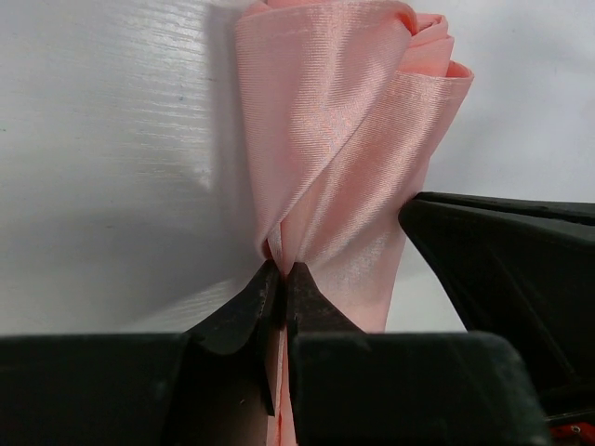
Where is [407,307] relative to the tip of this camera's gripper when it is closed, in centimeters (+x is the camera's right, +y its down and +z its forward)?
(7.7, 3.6, 9.0)

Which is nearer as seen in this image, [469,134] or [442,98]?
[442,98]

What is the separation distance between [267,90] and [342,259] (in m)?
0.074

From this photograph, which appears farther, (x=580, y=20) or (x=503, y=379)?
(x=580, y=20)

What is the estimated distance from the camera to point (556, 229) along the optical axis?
0.362 ft

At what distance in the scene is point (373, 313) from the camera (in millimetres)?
182

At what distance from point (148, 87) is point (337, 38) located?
5.5 cm

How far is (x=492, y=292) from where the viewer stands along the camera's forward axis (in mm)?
128

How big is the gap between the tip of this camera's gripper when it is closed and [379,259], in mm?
44

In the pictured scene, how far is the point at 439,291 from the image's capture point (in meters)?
0.255

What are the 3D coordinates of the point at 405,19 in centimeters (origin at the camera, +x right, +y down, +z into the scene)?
(3.2, -6.3, 10.9)

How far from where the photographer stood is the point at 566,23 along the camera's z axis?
20.7 cm

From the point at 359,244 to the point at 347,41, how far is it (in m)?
0.078

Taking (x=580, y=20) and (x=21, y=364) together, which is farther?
(x=580, y=20)

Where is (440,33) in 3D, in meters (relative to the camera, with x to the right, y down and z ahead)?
(0.047, -0.065, 0.121)

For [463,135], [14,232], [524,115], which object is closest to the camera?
[14,232]

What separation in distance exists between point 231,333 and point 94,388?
1.83 inches

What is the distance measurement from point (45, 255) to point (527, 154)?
0.276m

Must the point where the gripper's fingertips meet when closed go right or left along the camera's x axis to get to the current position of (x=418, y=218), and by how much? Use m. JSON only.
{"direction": "right", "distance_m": 0.053}

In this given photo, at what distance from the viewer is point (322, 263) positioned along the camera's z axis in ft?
0.478

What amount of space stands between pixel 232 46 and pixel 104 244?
0.243ft

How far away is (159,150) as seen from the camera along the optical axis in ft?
0.368

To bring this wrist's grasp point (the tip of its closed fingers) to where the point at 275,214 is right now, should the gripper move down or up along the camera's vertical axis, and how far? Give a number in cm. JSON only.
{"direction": "up", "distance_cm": 2.1}

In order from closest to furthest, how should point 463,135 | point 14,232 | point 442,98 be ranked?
point 14,232, point 442,98, point 463,135

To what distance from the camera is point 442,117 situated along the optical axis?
0.131 meters

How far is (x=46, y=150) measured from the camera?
9.6 cm

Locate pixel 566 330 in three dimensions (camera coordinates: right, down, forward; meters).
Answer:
(0.081, 0.031, 0.109)
